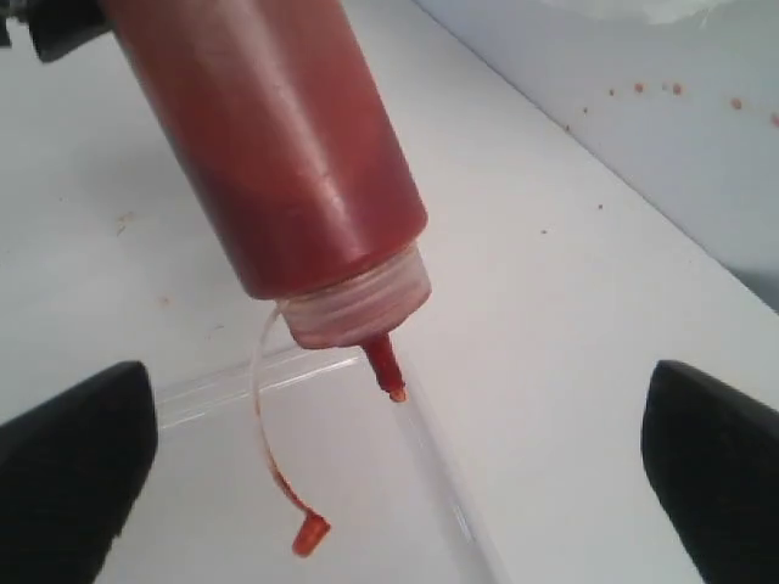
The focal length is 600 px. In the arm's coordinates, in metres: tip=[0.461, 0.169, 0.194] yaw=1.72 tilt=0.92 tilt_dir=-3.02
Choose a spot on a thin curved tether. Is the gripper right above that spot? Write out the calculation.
Thin curved tether: at (258, 415)
Spot straight below the gripper: (365, 560)
Gap right in the image: about -0.061 m
Gap up in the image: about 0.071 m
Image right, in the arm's axes = (cos(yaw), sin(yaw)) = (cos(1.72), sin(1.72)) = (-0.149, 0.989)
Image up, in the arm's axes = (-sin(yaw), cos(yaw)) = (-0.989, -0.149)
Move = gap right * image right + gap up * image up = -0.061 * (-0.149, 0.989) + 0.071 * (-0.989, -0.149) = (-0.061, -0.071) m
Target = tip + move = (0.461, 0.169) + (-0.061, -0.071) = (0.400, 0.098) m
Length of the move = sqrt((-0.061)^2 + (-0.071)^2) = 0.094 m
Lined up (within 0.02 m)? 0.094 >= 0.02, so no
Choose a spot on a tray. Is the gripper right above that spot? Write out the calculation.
Tray: at (366, 499)
Spot straight below the gripper: (365, 560)
Gap right in the image: about -0.001 m
Gap up in the image: about 0.028 m
Image right, in the arm's axes = (cos(yaw), sin(yaw)) = (cos(1.72), sin(1.72)) = (-0.149, 0.989)
Image up, in the arm's axes = (-sin(yaw), cos(yaw)) = (-0.989, -0.149)
Move = gap right * image right + gap up * image up = -0.001 * (-0.149, 0.989) + 0.028 * (-0.989, -0.149) = (-0.028, -0.005) m
Target = tip + move = (0.461, 0.169) + (-0.028, -0.005) = (0.433, 0.164) m
Length of the move = sqrt((-0.028)^2 + (-0.005)^2) = 0.028 m
Lined up (within 0.02 m)? 0.028 >= 0.02, so no
